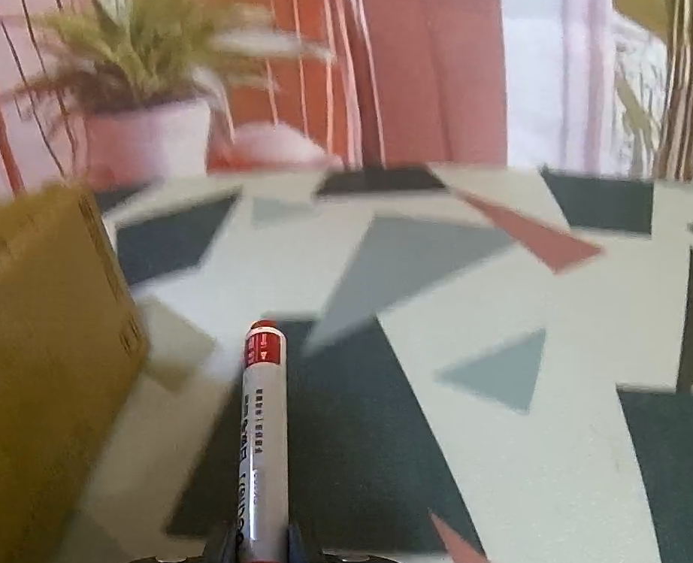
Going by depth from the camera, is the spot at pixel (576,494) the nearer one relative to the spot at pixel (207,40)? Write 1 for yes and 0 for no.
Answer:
1
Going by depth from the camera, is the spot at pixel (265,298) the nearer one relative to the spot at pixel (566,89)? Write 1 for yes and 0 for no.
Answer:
1
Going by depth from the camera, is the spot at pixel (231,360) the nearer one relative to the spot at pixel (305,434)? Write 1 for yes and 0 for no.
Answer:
0
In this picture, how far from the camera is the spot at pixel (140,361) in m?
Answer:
I'd say 0.272 metres.
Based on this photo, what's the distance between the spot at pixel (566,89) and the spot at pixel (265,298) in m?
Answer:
Roughly 0.317 metres.
